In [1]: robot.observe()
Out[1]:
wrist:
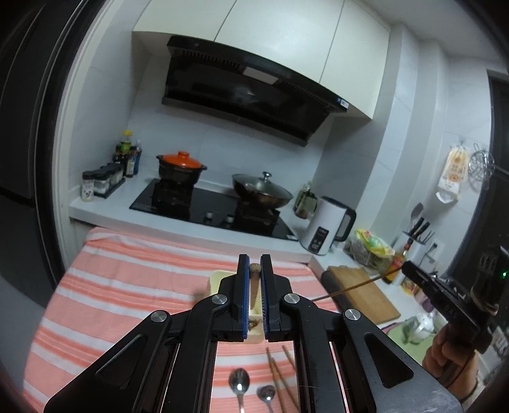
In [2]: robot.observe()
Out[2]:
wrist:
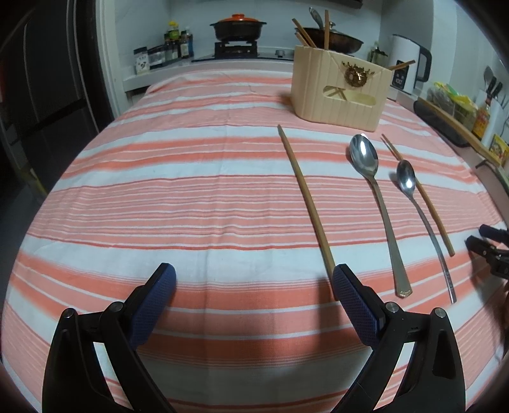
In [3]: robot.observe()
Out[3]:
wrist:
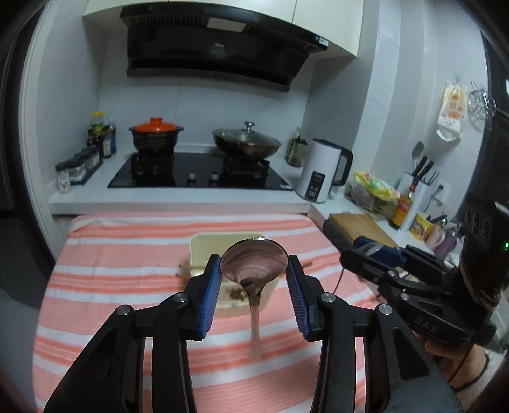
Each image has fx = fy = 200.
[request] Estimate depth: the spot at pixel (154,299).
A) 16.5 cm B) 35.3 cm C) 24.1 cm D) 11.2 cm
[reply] B)
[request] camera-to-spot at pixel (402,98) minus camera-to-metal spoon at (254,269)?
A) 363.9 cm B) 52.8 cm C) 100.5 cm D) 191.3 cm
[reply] B)
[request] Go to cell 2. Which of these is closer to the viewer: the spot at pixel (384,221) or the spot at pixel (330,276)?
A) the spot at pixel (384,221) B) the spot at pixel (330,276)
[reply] B)
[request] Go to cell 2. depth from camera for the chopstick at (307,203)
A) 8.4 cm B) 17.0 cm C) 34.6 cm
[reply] B)
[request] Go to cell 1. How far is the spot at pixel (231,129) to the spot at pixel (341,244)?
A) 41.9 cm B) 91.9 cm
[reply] B)
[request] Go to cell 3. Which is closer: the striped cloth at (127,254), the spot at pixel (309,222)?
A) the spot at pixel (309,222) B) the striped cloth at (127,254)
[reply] B)
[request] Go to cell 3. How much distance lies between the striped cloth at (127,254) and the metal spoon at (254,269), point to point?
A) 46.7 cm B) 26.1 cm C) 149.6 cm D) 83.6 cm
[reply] A)
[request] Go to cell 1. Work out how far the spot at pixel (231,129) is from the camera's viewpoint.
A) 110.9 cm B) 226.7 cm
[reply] A)
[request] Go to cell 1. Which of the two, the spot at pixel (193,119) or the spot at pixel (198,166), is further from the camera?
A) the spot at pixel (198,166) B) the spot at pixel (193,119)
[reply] B)
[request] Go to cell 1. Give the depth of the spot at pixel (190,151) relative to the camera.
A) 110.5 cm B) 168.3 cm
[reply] A)
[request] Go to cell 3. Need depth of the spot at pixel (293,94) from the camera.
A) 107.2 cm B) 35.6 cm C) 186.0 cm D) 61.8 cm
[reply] A)
